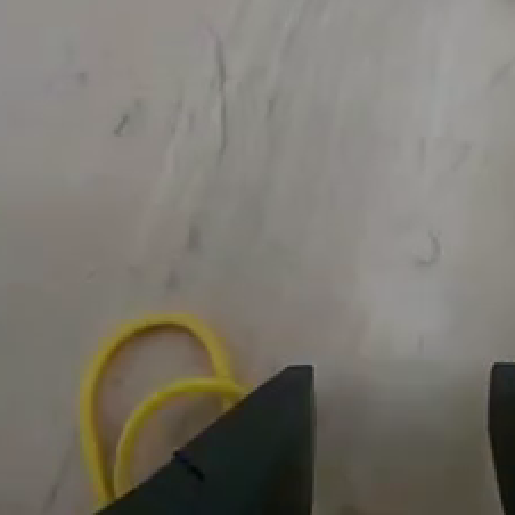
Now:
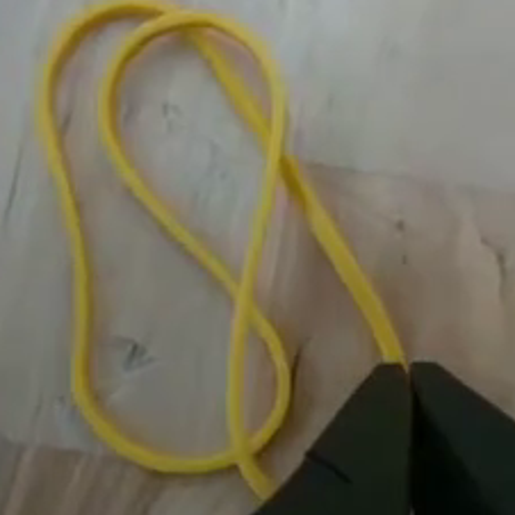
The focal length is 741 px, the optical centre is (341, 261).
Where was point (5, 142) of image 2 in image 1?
[52, 446]
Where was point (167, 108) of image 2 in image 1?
hidden
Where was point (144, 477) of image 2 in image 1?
out of view
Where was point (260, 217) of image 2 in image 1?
out of view
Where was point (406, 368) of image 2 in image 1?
on the gripper
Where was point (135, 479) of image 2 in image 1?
out of view
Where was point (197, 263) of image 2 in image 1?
out of view
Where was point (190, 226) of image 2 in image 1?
out of view
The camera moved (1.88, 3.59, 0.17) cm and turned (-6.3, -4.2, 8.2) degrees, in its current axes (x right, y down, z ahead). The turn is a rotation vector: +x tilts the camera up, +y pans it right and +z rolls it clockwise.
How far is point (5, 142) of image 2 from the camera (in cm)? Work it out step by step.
Match in image 1: (52, 446)
Lens distortion: small
Corrected for the turn = (52, 446) rotated by (6.3, 4.2, -8.2) degrees = (141, 392)
Shift in y = 392 - 142 = 250 px
Pixels from centre = 392 - 261 = 131 px
Depth = (focal length × move down - pixels from centre × move ahead) / shift = (741 × 3.59 - 131 × 0.17) / 250 = (2660.19 - 22.27) / 250 = 2637.92 / 250 = 10.6 cm
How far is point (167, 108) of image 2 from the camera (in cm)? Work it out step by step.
Match in image 1: hidden, so can't triangulate
Depth ≈ 10.5 cm
